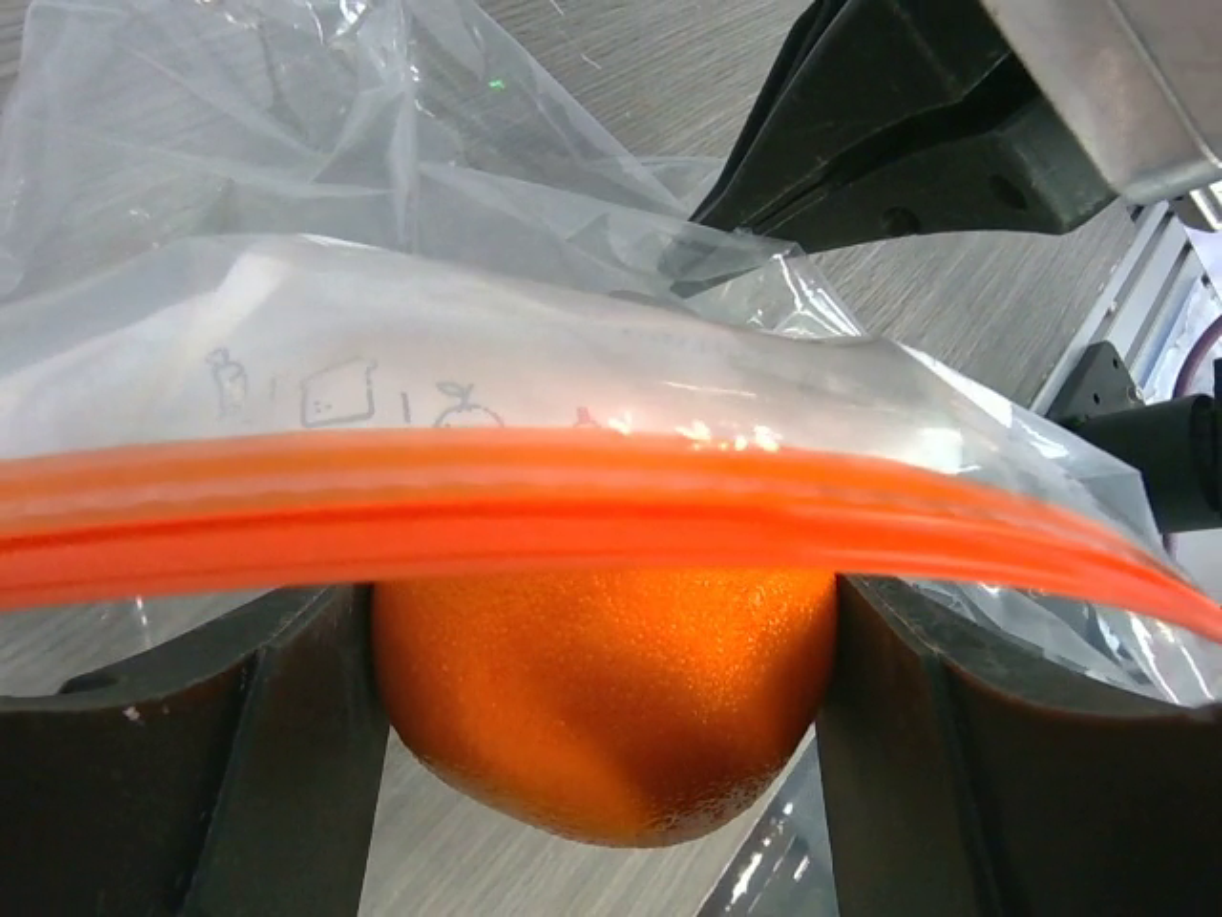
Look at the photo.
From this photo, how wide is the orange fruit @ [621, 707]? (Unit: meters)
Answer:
approximately 0.037 m
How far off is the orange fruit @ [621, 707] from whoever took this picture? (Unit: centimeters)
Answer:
approximately 9.7 cm
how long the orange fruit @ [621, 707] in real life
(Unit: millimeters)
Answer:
approximately 63 mm
